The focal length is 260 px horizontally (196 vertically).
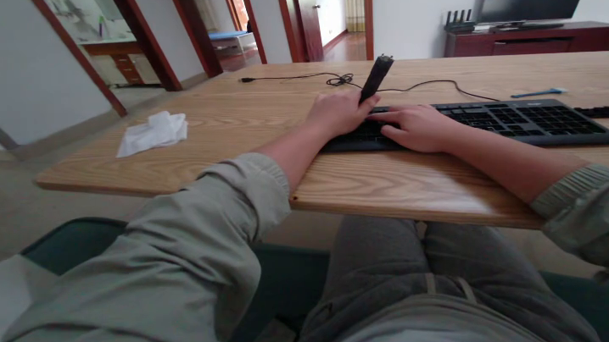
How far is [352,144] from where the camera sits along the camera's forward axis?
390 millimetres

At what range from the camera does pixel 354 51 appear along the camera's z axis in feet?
17.52

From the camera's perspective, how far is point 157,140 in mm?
490

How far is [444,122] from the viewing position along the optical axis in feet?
1.03

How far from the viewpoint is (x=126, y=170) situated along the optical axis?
0.44 metres

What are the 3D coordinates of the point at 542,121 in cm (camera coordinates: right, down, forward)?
(36.2, -9.3, 35.5)

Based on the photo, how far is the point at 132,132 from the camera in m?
0.53

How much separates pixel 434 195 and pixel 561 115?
0.969ft

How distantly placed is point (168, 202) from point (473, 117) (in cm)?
43.1

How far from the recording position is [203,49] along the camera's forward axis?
2820 mm

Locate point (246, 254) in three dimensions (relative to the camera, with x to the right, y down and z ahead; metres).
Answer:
(-0.046, 0.085, 0.255)

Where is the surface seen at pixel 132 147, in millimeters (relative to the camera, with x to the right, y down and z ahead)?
(-297, -60, 488)

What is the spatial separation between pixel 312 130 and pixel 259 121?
0.19m

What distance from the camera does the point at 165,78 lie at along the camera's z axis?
8.914 feet

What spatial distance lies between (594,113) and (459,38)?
2.07 meters

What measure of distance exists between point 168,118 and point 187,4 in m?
3.00

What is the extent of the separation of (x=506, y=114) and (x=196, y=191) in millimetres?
456

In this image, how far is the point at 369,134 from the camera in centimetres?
40.0
